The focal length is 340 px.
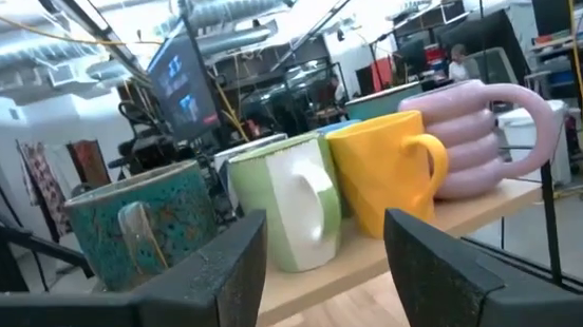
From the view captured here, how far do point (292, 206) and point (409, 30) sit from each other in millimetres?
4822

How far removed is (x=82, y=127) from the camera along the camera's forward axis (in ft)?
14.021

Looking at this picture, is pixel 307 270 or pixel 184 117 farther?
pixel 184 117

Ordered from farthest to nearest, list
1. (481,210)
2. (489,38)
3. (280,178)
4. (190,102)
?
(489,38) → (190,102) → (481,210) → (280,178)

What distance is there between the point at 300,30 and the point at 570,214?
139.44 inches

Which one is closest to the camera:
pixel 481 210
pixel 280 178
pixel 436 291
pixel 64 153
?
pixel 436 291

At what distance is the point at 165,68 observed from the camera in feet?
4.202

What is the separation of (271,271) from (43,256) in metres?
0.691

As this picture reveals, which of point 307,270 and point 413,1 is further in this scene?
point 413,1

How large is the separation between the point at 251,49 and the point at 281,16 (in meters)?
0.554

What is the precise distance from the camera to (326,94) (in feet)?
14.784

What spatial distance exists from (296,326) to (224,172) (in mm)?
256

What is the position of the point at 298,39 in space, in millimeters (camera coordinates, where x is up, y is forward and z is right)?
(1617, 4459, 92)

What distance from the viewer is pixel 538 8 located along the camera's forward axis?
96.27 inches

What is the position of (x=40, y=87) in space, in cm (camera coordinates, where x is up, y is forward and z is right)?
(88.1, 395.5, -288.3)

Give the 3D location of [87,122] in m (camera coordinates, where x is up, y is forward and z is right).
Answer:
(0.508, 4.296, -2.549)

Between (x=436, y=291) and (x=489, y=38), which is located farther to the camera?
(x=489, y=38)

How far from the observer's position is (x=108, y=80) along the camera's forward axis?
4308mm

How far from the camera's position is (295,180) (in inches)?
10.08

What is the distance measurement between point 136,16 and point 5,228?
3689 mm

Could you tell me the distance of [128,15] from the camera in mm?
3653

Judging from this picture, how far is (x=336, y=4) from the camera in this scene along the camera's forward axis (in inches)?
166.89

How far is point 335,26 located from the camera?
14.615 ft
